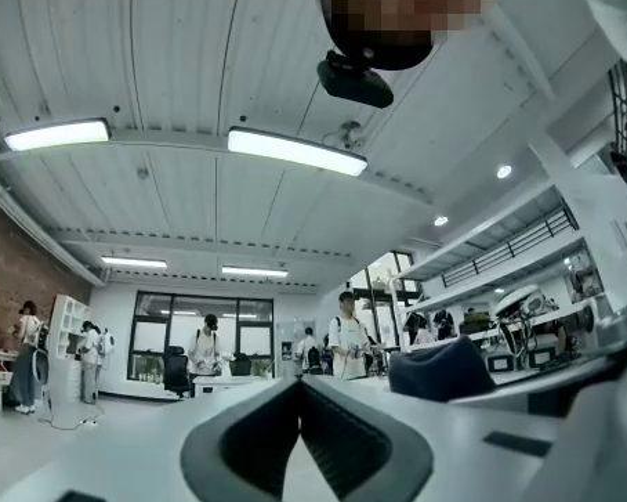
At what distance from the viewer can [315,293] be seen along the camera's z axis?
16.905 ft

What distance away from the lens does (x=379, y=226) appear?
11.035 feet

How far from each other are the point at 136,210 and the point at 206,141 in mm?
1728

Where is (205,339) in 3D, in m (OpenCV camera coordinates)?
(-1.436, 1.165, 2.391)

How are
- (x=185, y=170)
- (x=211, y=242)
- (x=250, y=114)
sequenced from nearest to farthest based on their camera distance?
(x=250, y=114) → (x=185, y=170) → (x=211, y=242)

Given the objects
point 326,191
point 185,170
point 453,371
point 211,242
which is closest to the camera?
point 453,371

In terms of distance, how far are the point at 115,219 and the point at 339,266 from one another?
4.091 metres

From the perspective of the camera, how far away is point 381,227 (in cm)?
339.3

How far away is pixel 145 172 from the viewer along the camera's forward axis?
1.875m

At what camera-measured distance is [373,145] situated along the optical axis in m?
2.040

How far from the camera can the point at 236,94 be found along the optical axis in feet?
4.721

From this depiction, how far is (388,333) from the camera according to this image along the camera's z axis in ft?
20.631

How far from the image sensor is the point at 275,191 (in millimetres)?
2502

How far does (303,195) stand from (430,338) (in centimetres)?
226.4

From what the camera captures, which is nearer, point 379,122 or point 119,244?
point 379,122

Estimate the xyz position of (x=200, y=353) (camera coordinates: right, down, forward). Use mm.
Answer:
(-1474, 1335, 2305)

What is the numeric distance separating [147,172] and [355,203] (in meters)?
2.617

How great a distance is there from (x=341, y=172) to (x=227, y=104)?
3.778 feet

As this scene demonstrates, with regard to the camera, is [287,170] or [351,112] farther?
[287,170]

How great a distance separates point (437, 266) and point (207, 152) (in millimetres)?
2639

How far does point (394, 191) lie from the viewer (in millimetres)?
2369

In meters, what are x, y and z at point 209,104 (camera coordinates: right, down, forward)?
(-0.843, -1.259, 1.457)

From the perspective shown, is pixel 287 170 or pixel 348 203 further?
pixel 348 203
